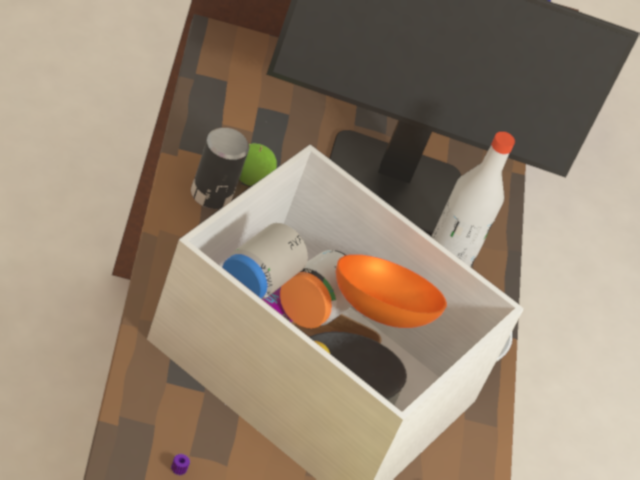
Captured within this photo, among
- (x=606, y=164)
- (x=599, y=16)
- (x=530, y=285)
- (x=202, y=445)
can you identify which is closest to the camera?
(x=202, y=445)

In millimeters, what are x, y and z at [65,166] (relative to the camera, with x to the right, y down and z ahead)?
(-518, -150, 4044)

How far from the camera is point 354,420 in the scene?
2.685 metres

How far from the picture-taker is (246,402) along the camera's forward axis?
2.813m

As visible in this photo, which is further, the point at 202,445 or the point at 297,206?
the point at 297,206

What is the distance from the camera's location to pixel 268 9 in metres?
3.367

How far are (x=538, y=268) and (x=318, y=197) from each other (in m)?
1.345

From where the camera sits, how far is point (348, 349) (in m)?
2.909

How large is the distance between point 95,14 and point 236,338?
69.99 inches

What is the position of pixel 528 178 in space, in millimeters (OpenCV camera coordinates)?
(461, -136, 4394)

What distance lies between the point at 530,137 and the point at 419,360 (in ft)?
1.320

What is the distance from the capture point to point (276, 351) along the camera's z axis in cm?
271.7

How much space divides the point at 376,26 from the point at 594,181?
5.045ft

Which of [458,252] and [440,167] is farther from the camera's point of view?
[440,167]

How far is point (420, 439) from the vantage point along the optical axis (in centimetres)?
281.3

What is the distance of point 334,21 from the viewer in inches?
119.05

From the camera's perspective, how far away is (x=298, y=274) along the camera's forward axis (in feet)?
9.235
